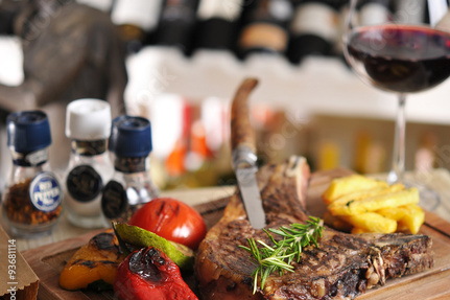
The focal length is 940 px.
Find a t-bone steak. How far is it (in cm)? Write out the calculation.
Pixel: (314, 266)
Edges: (197, 257), (431, 259)
Size in pixels = √((431 − 197)² + (259 − 257)²) = 234 px
Real size ≈ 20.2 cm
Depth = focal length × real size ÷ size in pixels = 940 × 20.2 ÷ 234 = 81.1 cm
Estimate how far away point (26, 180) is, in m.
0.942
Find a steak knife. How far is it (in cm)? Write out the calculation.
Pixel: (245, 154)
Edges: (242, 82), (255, 228)
Size in pixels = √((255 − 242)² + (228 − 82)²) = 147 px
Real size ≈ 15.2 cm
Depth = focal length × real size ÷ size in pixels = 940 × 15.2 ÷ 147 = 97.2 cm
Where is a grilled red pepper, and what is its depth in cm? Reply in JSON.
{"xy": [160, 293], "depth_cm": 77.6}
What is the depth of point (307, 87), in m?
1.362
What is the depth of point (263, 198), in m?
0.926
